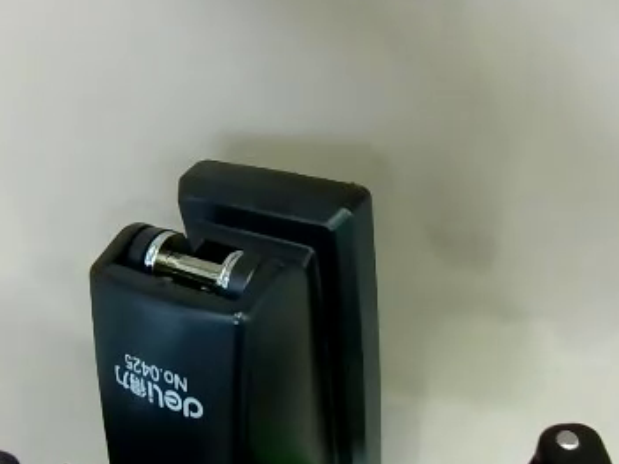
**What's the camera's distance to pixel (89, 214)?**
Approx. 13.7 cm.

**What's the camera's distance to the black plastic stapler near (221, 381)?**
Approx. 8.3 cm.

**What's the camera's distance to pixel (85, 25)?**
Approx. 11.6 cm.

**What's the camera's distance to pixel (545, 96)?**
Approx. 12.2 cm.

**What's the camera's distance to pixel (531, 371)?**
Approx. 15.5 cm.

